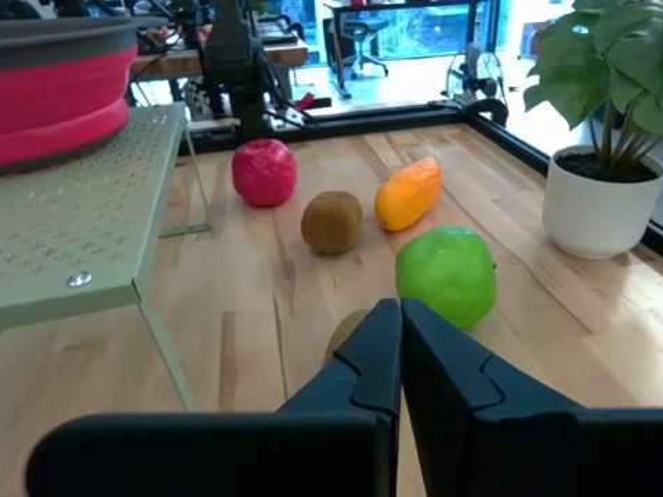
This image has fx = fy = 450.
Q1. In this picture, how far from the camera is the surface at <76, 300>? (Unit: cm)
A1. Its depth is about 19.0 cm.

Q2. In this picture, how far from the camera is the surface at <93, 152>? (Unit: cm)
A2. Its depth is about 33.7 cm.

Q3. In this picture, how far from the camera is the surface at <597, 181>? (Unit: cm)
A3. Its depth is about 35.3 cm.

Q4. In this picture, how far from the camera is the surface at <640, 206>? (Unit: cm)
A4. Its depth is about 35.8 cm.

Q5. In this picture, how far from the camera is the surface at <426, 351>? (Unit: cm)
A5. Its depth is about 8.1 cm.

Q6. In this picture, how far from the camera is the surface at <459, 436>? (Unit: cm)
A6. Its depth is about 6.6 cm.

